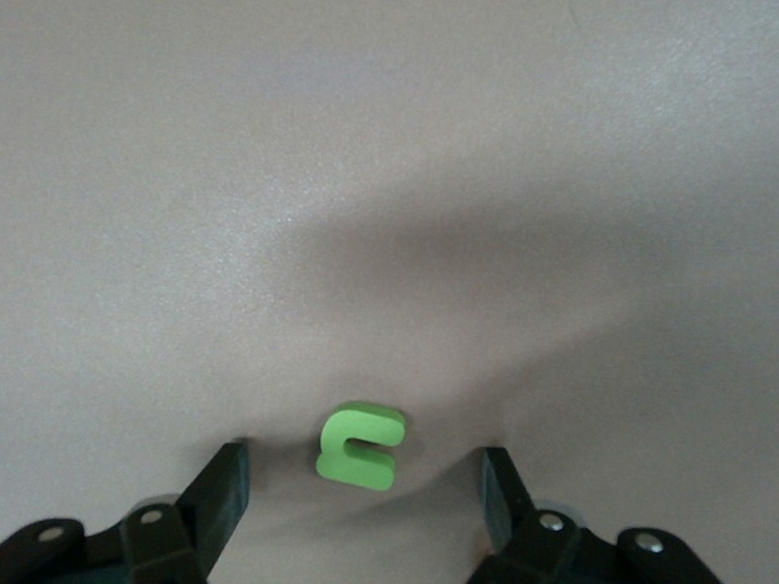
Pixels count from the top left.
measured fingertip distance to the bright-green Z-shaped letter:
2.5 centimeters.
